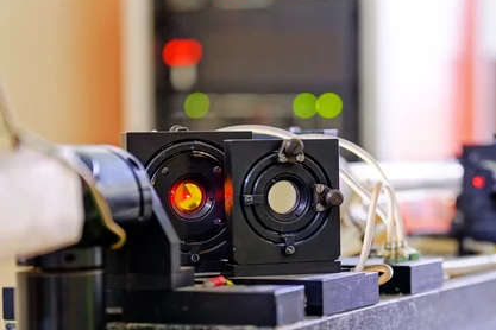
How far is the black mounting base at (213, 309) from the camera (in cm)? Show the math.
Edge pixels: (121, 307), (305, 305)
Actual size: about 11.2 cm
Size in the image = sqrt((305 - 121)^2 + (307 - 305)^2) = 184 px
Focal length: about 1850 px
Distance = focal length * actual size / size in the image = 1850 * 11.2 / 184 = 112.6 cm
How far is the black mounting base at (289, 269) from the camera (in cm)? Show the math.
Edge pixels: (225, 271), (341, 266)
Actual size: about 7.6 cm
Size in the image = sqrt((341 - 225)^2 + (271 - 266)^2) = 116 px
Distance = focal length * actual size / size in the image = 1850 * 7.6 / 116 = 121.2 cm
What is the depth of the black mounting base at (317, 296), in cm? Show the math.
Edge pixels: (234, 282), (378, 274)
Actual size: about 9.3 cm
Size in the image = sqrt((378 - 234)^2 + (282 - 274)^2) = 144 px
Distance = focal length * actual size / size in the image = 1850 * 9.3 / 144 = 119.5 cm
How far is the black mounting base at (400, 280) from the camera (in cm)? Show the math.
Edge pixels: (342, 268), (443, 269)
Actual size: about 7.3 cm
Size in the image = sqrt((443 - 342)^2 + (269 - 268)^2) = 101 px
Distance = focal length * actual size / size in the image = 1850 * 7.3 / 101 = 133.7 cm
